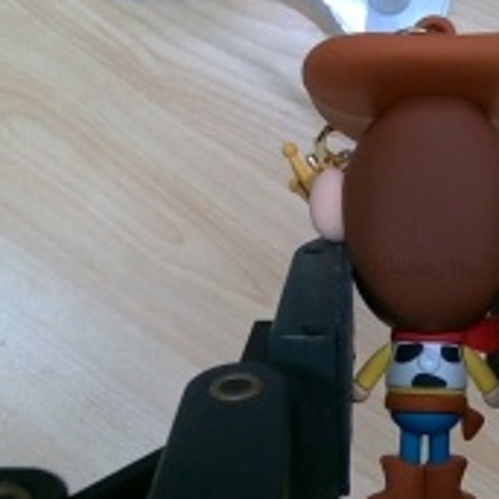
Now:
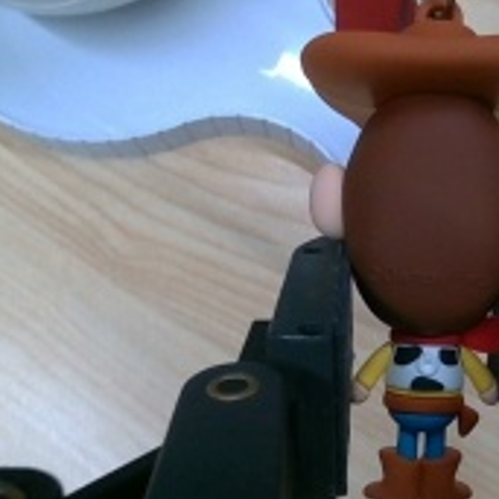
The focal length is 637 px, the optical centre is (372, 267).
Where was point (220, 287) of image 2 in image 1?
[235, 106]
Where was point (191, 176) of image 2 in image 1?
[212, 15]
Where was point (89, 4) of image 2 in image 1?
out of view
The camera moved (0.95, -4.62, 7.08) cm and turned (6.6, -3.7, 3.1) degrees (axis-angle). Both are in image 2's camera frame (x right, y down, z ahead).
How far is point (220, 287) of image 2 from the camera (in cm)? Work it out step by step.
Match in image 1: (235, 106)
Lens distortion: small
Without the rotation = (235, 106) rotated by (-6.6, 3.7, -3.1) degrees = (274, 190)
Parallax in y = 190 - 287 = -97 px
Pixels from centre = 190 - 267 = -77 px
Depth = (focal length * move down - pixels from centre * move ahead) / parallax = (637 * (-4.62) - (-77) * 7.08) / (-97) = (-2942.94 - (-545.16)) / (-97) = -2397.78 / (-97) = 24.7 cm
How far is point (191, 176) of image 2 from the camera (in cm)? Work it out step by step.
Match in image 1: (212, 15)
Lens distortion: small
Without the rotation = (212, 15) rotated by (-6.6, 3.7, -3.1) degrees = (249, 107)
Parallax in y = 107 - 176 = -69 px
Pixels from centre = 107 - 267 = -160 px
Depth = (focal length * move down - pixels from centre * move ahead) / parallax = (637 * (-4.62) - (-160) * 7.08) / (-69) = (-2942.94 - (-1132.8)) / (-69) = -1810.14 / (-69) = 26.2 cm
